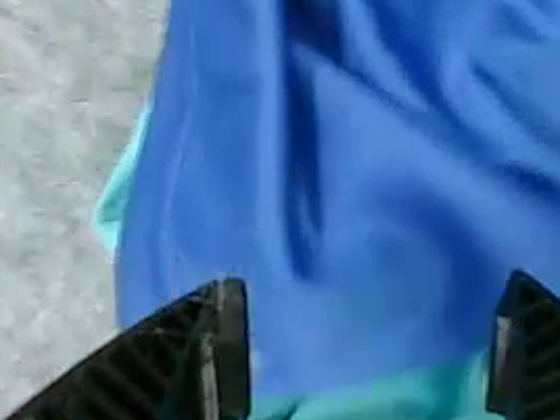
- Please tell me the depth of the surface at (x=218, y=414) as seen from the camera.
- Roughly 12.5cm
- At what distance from the camera does the surface at (x=515, y=228) appear?
- Roughly 16.9cm
- The surface at (x=556, y=109) is it farther from camera than the surface at (x=222, y=408)? (Y/N)
- Y
- How far is the surface at (x=235, y=375) located from the surface at (x=218, y=414)?
- Roughly 0.5cm
- Give me the range from the camera to the surface at (x=540, y=362).
- Roughly 11.3cm
- Using depth, how far is the surface at (x=74, y=237) from the surface at (x=556, y=109)?
- Roughly 11.5cm
- Depth of the surface at (x=74, y=237) minus depth of the surface at (x=235, y=375)?
- Roughly 9.8cm
- Let me check the distance from the surface at (x=540, y=362) to the surface at (x=515, y=228).
- Roughly 6.0cm
